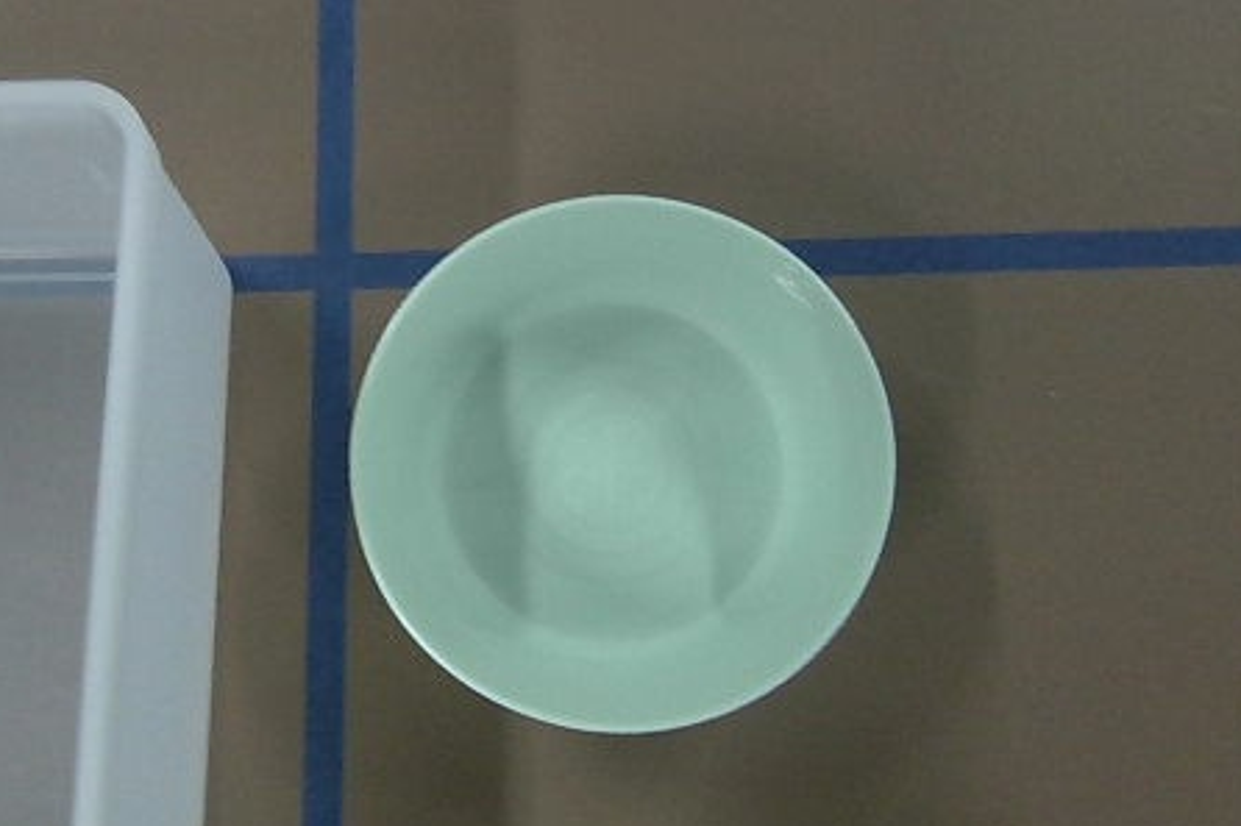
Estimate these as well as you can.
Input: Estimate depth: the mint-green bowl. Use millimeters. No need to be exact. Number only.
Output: 328
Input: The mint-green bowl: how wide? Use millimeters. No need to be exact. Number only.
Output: 119
